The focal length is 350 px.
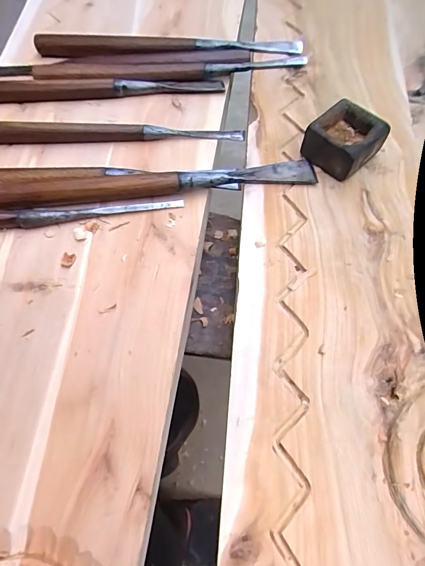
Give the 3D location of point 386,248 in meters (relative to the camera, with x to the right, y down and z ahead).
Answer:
(0.123, -0.024, 0.247)

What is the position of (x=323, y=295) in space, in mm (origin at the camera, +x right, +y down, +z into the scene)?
(74, 9, 232)

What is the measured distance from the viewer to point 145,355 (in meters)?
0.223

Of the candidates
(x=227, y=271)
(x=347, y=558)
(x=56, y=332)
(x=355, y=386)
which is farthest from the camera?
(x=227, y=271)

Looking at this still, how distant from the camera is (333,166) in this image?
26.5 centimetres

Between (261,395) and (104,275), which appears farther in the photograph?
(104,275)

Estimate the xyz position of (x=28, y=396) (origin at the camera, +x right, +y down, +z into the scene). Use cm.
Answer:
(-11.3, 6.9, 21.3)

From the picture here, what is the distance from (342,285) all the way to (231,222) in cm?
14.0

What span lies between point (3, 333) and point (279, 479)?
0.632ft

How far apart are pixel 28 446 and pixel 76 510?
1.80 inches

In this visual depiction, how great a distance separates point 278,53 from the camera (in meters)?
0.340

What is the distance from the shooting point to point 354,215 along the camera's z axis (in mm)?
259

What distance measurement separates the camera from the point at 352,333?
8.74 inches

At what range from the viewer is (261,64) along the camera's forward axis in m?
0.336

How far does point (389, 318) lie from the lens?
22.5 centimetres

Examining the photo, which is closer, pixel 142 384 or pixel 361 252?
pixel 142 384

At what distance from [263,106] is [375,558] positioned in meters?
0.326

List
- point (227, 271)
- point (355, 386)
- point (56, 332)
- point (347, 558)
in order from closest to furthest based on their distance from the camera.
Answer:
1. point (347, 558)
2. point (355, 386)
3. point (56, 332)
4. point (227, 271)

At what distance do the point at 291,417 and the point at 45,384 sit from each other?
0.498ft

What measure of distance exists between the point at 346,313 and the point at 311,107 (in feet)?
0.644

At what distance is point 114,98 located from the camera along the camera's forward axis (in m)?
0.329

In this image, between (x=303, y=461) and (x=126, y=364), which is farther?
(x=126, y=364)

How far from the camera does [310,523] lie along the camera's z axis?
18.1cm
